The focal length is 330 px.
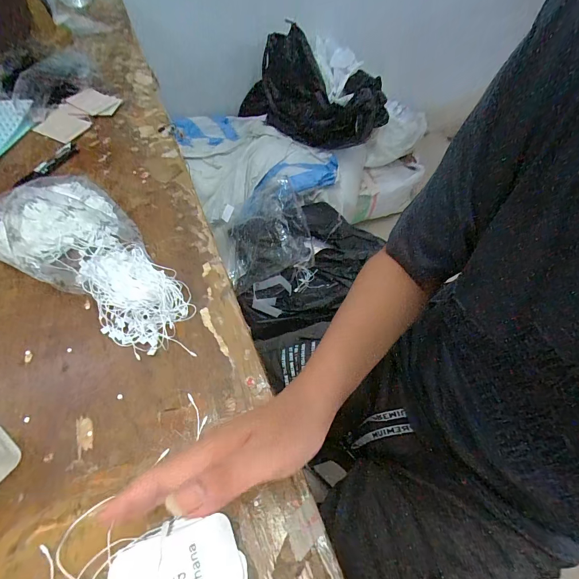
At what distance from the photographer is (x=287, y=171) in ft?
3.35

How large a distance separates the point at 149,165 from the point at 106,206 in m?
0.10

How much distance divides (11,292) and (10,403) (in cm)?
13.1

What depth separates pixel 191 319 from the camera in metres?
0.34

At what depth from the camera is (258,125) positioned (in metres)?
1.15

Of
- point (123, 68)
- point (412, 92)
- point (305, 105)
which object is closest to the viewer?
point (123, 68)

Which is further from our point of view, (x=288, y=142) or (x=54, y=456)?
(x=288, y=142)

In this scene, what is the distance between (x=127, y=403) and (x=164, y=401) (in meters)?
0.03

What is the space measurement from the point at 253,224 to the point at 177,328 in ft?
1.72

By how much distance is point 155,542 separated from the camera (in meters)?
0.24

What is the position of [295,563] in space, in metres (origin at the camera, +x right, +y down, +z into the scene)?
(0.004, 0.201, 0.238)

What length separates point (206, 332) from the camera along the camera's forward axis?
1.106 ft

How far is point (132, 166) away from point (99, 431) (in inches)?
14.43

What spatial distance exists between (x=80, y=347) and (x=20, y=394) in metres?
0.06

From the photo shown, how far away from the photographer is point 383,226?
4.499 feet

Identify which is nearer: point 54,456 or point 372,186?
point 54,456

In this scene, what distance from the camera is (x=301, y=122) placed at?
3.372 feet

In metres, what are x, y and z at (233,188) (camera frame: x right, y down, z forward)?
(-0.186, -0.337, 1.085)

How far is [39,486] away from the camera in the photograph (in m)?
0.26

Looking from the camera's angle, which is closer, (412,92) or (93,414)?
(93,414)

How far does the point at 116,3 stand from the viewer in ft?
2.73

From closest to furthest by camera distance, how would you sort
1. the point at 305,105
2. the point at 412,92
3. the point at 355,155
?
1. the point at 305,105
2. the point at 355,155
3. the point at 412,92

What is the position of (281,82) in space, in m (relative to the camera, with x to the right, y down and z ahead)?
(-0.027, -0.722, 1.138)
